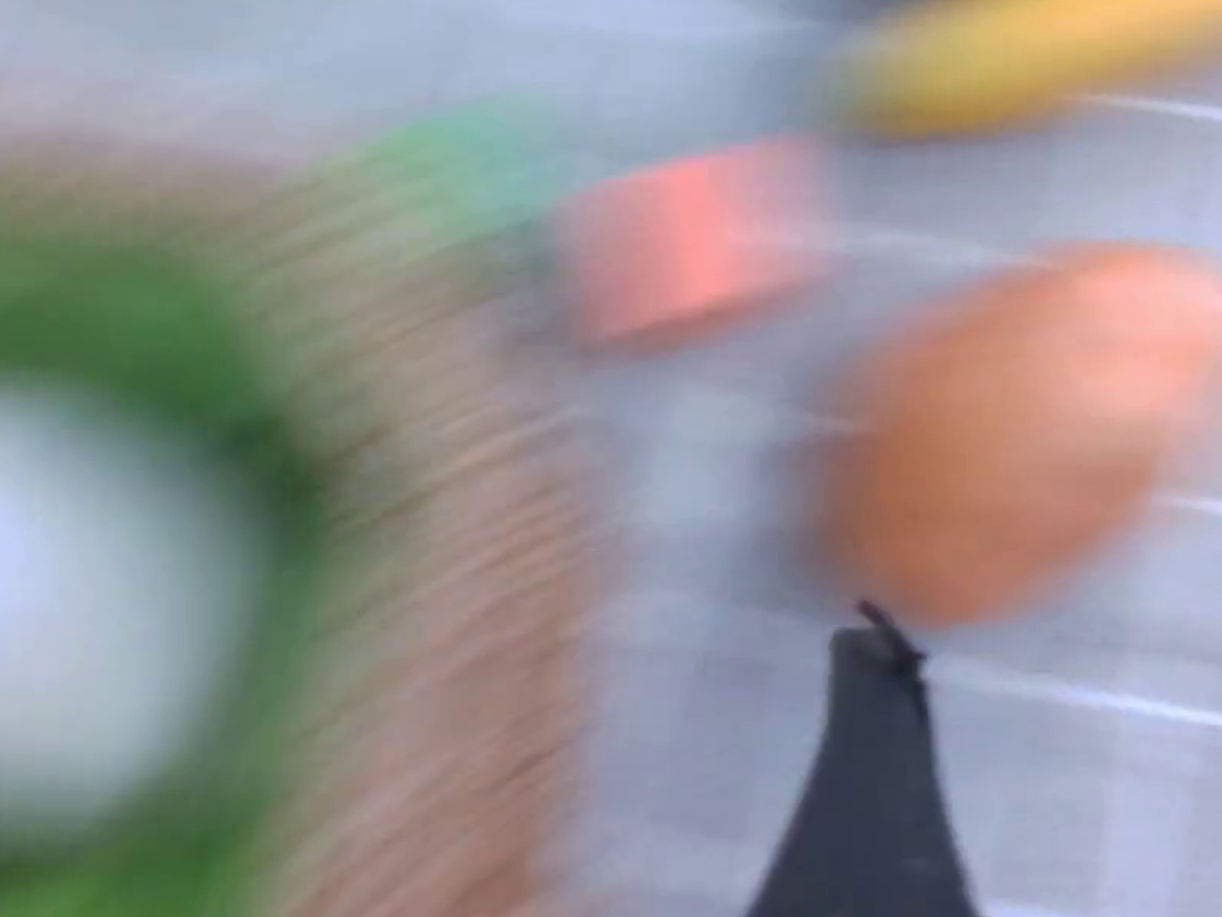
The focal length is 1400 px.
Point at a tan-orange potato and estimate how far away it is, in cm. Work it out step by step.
Pixel: (1014, 429)
Edges: (946, 303), (1122, 537)
Span in pixels = sqrt((1122 - 946)^2 + (537 - 303)^2) = 293 px
Actual span: about 5.8 cm
Distance = focal length * actual span / span in pixels = 1400 * 5.8 / 293 = 27.7 cm
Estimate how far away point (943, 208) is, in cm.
35.0
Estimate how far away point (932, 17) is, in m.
0.361
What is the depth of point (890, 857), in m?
0.080
